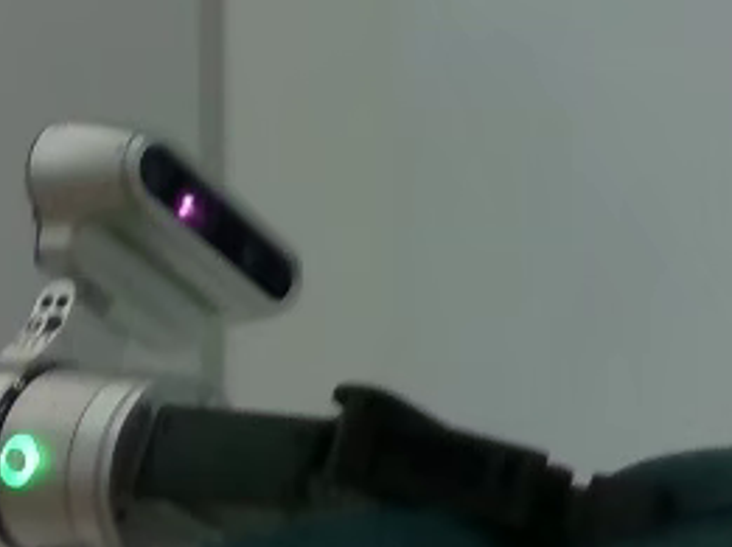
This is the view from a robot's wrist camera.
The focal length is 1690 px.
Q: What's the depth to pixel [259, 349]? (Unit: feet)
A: Maybe 4.7 feet.
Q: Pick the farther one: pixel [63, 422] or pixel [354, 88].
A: Pixel [354, 88] is the farther one.
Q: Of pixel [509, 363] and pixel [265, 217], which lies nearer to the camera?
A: Pretty sure it's pixel [509, 363].
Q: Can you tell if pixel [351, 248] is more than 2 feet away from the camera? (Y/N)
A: Y
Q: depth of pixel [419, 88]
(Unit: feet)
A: It's 3.7 feet away.
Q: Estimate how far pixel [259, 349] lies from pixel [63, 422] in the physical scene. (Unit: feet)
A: Approximately 3.2 feet.
